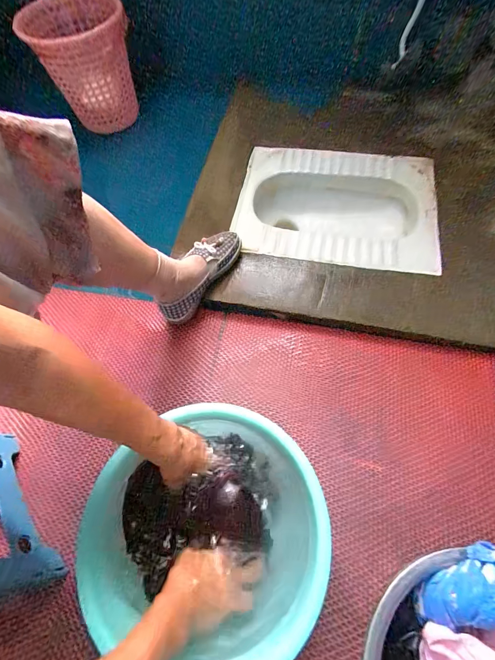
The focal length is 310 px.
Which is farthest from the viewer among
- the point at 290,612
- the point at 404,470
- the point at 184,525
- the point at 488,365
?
the point at 488,365

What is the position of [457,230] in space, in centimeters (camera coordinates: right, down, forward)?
(49.8, -23.5, 73.9)

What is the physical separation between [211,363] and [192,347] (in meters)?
0.057

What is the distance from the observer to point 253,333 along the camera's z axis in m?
0.685

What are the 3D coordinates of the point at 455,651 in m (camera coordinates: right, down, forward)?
(0.247, 0.381, 0.370)

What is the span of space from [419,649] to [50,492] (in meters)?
0.621

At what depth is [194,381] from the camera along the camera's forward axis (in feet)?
2.167

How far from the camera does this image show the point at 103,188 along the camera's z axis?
23.26 inches

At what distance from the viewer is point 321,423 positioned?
60.0 centimetres

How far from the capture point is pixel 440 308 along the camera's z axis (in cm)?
63.3

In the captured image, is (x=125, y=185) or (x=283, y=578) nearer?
(x=283, y=578)

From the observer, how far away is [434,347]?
2.084 ft

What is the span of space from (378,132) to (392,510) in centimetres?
82.1

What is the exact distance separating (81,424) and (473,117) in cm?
102.4

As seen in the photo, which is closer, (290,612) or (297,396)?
(290,612)

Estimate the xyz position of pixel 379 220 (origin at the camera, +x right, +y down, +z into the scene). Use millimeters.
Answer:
(351, -291, 828)

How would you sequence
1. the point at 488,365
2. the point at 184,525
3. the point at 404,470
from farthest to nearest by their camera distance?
the point at 488,365 > the point at 404,470 > the point at 184,525

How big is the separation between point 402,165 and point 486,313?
1.529 feet

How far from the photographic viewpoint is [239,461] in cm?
47.7

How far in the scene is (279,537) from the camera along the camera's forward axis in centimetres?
44.6

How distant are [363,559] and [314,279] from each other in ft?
1.676

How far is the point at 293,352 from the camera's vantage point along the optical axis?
0.664m

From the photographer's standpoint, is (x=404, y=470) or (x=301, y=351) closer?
(x=404, y=470)
